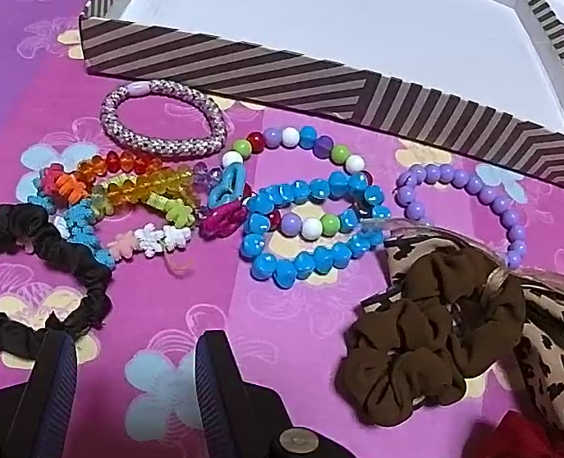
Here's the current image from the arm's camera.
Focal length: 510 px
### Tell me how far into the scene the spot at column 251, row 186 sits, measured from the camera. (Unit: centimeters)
23.3

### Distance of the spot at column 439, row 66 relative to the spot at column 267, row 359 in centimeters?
23.7

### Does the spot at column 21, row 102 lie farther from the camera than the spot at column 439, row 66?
no

